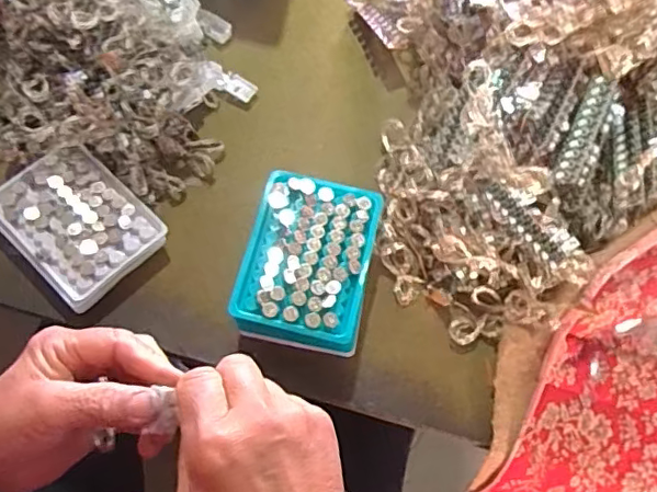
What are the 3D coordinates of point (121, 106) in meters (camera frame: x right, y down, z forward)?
(-0.177, -0.119, 0.524)

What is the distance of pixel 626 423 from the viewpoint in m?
0.482

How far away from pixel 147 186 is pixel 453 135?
0.868 ft

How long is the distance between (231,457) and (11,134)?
0.397 m

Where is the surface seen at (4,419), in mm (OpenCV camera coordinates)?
(-178, 95, 330)

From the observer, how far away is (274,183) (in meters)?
0.508

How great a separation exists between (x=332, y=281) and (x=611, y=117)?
0.881 ft

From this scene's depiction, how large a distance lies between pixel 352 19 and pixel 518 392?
0.398 m

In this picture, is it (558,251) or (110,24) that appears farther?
(110,24)

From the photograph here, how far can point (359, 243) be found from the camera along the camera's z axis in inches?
19.17

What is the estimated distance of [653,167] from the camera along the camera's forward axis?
0.497 metres

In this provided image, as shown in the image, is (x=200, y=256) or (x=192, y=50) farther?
(x=192, y=50)

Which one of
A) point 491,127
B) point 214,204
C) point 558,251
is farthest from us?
point 214,204

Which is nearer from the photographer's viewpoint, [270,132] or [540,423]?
[540,423]

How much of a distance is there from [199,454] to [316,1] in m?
0.511

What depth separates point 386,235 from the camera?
20.95 inches

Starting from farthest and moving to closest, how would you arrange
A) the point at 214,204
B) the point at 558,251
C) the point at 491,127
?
the point at 214,204 > the point at 491,127 > the point at 558,251

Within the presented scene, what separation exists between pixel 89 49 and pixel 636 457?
55.9 cm

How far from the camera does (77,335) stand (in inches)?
14.27

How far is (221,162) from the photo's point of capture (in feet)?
1.845

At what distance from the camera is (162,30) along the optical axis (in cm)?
55.6

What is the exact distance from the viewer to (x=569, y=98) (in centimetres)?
52.5

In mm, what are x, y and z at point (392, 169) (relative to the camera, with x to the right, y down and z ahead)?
(58, -70, 564)
